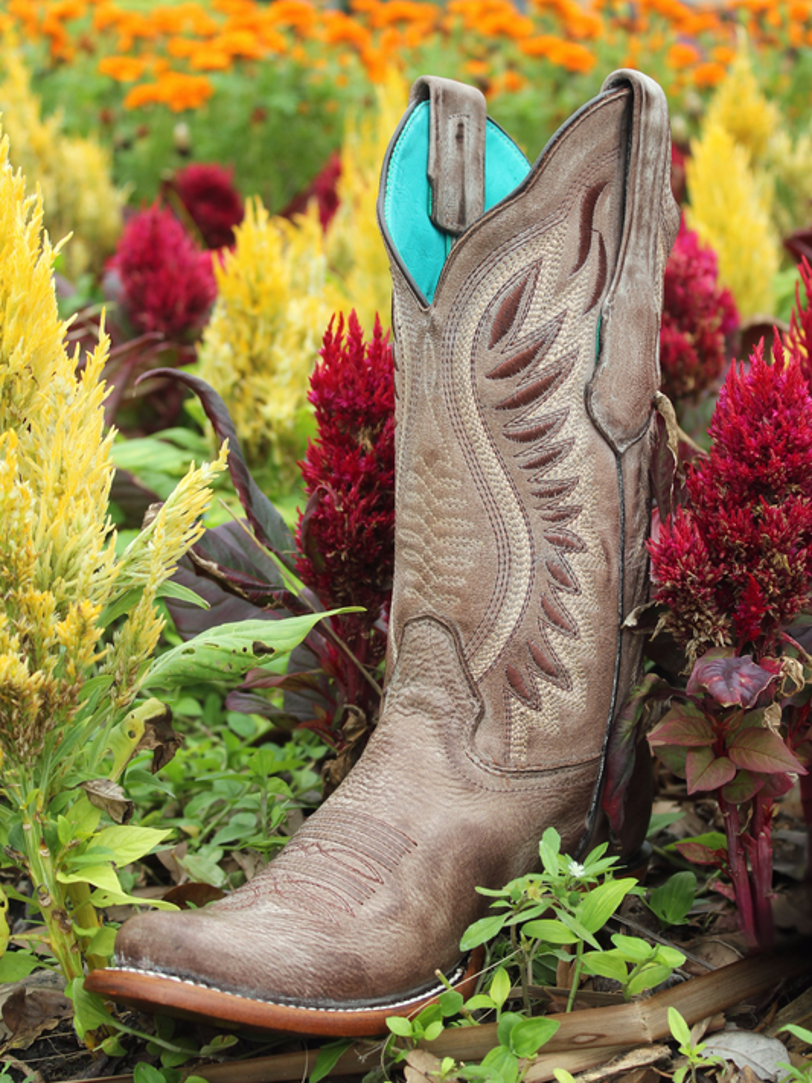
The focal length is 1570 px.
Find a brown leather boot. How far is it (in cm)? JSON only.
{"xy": [468, 567], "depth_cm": 56.5}
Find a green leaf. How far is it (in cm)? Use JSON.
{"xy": [232, 649], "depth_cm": 54.3}
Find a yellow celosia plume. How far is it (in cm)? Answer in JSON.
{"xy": [270, 334], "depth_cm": 89.9}
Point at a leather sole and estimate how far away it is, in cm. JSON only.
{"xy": [265, 1012], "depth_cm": 49.1}
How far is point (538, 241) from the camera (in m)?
0.554
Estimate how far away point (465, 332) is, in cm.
56.0
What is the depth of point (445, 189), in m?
0.595
